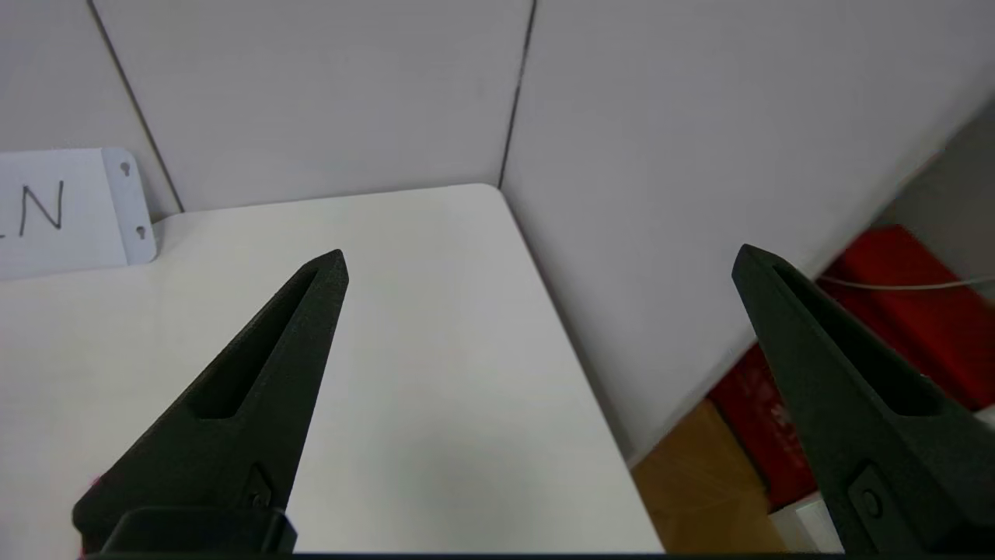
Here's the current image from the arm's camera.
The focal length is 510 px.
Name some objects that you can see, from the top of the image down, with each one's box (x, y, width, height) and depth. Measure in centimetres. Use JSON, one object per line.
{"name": "white sign", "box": [0, 149, 156, 130], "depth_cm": 51.1}
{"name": "red box", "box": [710, 226, 285, 283], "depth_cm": 83.8}

